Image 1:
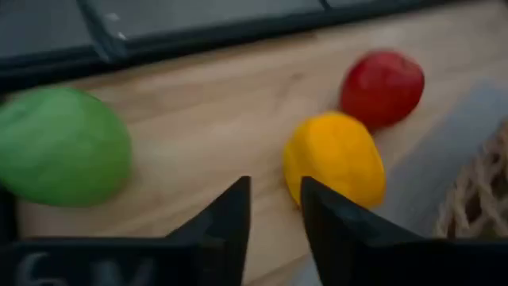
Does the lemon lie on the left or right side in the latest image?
right
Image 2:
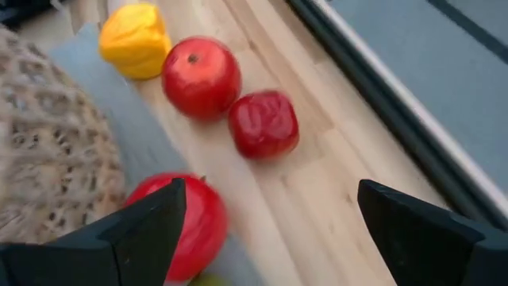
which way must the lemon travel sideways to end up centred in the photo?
right
